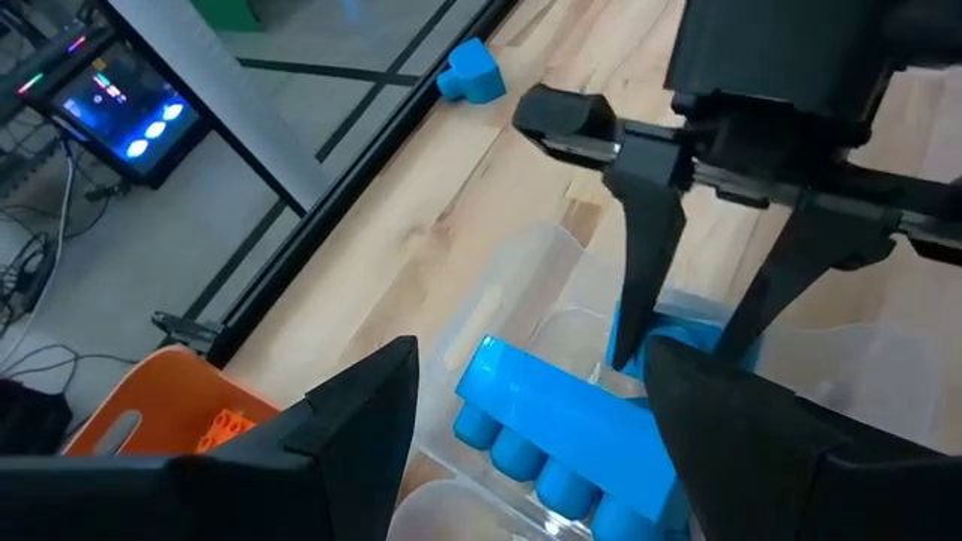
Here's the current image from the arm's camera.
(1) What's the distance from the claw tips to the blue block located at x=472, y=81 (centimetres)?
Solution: 40.8
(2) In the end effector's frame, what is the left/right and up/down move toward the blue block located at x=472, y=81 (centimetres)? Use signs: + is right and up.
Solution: -2.4, 7.0
